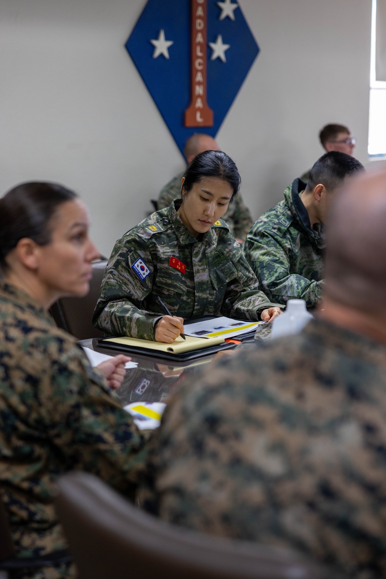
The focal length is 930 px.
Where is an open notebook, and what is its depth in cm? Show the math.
Position in the image: (169, 347)
Edges: (103, 340), (222, 343)
Apparent size = sqrt((222 - 103)**2 + (343 - 340)**2) = 119 px
Real size ~ 28.4 cm
Depth = focal length * real size / apparent size = 930 * 28.4 / 119 = 221.9 cm
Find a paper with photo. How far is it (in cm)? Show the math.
Position in the image: (220, 328)
Edges: (185, 330), (264, 323)
Apparent size = sqrt((264 - 185)**2 + (330 - 323)**2) = 79 px
Real size ~ 20.6 cm
Depth = focal length * real size / apparent size = 930 * 20.6 / 79 = 242.5 cm
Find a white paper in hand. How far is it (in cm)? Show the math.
Position in the image: (103, 358)
Edges: (85, 354), (136, 366)
Apparent size = sqrt((136 - 85)**2 + (366 - 354)**2) = 52 px
Real size ~ 12.0 cm
Depth = focal length * real size / apparent size = 930 * 12.0 / 52 = 214.6 cm
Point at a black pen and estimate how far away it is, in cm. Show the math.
Position in the image: (168, 313)
Edges: (158, 297), (185, 339)
Apparent size = sqrt((185 - 158)**2 + (339 - 297)**2) = 50 px
Real size ~ 13.0 cm
Depth = focal length * real size / apparent size = 930 * 13.0 / 50 = 241.8 cm
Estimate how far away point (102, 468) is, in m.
1.618
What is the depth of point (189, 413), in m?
1.370
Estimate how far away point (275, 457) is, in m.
1.326
